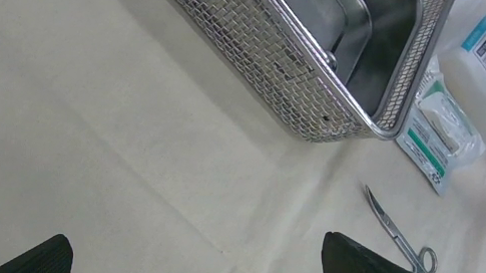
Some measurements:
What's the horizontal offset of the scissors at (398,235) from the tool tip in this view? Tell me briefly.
Just about 18.3 cm to the right.
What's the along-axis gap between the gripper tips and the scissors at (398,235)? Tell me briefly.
Roughly 13.9 cm ahead of the tips.
